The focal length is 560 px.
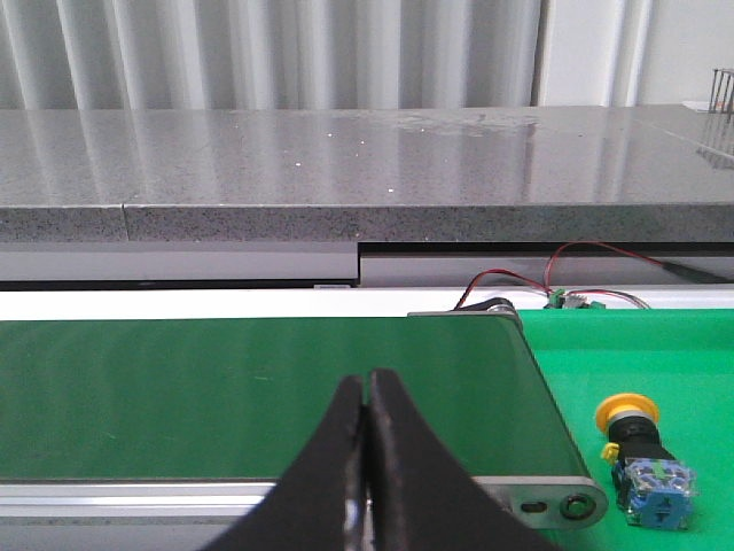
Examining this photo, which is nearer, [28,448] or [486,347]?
[28,448]

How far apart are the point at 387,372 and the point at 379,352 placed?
24.8 cm

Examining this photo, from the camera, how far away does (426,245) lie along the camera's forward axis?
1.909ft

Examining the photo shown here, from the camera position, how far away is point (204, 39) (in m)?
1.090

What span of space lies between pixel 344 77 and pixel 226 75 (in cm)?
23.2

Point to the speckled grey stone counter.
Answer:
(287, 173)

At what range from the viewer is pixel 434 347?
0.361 metres

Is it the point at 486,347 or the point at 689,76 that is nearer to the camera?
the point at 486,347

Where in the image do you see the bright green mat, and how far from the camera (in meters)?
(654, 357), 0.459 meters

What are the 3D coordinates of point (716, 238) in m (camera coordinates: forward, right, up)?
(0.541, 0.335, 0.023)

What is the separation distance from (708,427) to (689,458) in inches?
1.44

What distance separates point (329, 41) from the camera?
1078 millimetres

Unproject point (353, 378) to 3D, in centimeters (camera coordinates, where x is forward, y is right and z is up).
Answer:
(11.1, -0.2, -2.3)

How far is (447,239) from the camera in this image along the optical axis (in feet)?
1.801

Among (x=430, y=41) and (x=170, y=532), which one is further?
(x=430, y=41)

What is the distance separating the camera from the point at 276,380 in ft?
1.086

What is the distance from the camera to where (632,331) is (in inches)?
18.34

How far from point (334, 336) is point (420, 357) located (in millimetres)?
60

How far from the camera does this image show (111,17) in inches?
42.65

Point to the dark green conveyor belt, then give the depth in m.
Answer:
[252, 396], 0.318 m
